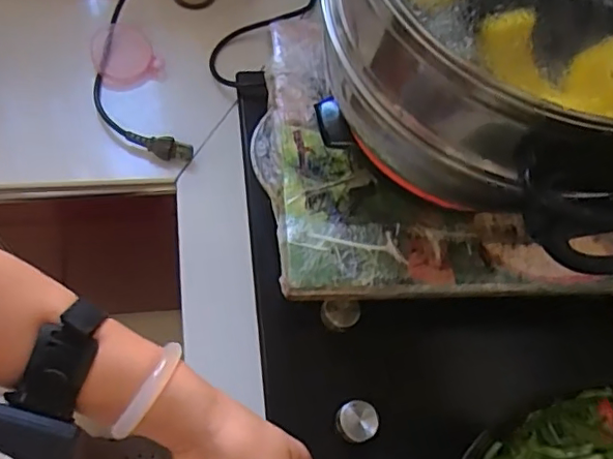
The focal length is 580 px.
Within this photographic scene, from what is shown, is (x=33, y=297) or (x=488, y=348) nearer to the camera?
(x=33, y=297)

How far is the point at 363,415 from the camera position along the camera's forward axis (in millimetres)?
563

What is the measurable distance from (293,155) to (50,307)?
1.022 ft

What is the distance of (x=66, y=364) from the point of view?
1.129 feet

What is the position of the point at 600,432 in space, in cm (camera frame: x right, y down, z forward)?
(22.7, 16.0, 49.0)

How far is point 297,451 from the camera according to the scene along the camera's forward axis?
0.395 metres

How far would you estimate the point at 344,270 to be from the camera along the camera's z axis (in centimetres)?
55.9

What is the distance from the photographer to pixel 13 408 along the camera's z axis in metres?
0.338

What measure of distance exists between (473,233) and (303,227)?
6.81 inches

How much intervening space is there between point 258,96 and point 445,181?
13.08 inches

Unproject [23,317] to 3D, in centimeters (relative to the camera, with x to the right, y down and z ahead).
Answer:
(-17.3, 5.4, 33.7)

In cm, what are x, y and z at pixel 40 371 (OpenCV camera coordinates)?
(-16.3, 8.7, 34.0)

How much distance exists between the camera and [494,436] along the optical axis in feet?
1.639

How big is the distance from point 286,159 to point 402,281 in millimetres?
165

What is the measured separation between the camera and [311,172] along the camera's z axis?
59.2 cm

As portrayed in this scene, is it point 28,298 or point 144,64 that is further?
point 144,64

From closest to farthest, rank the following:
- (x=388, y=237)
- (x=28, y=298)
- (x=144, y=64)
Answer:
(x=28, y=298), (x=388, y=237), (x=144, y=64)

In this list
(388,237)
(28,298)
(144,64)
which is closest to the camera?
(28,298)

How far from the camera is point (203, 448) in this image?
1.195 ft

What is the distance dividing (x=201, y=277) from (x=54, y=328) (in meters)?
0.445

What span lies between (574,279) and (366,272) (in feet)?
0.673

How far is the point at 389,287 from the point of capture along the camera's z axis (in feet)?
1.863

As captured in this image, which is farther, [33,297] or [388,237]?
[388,237]
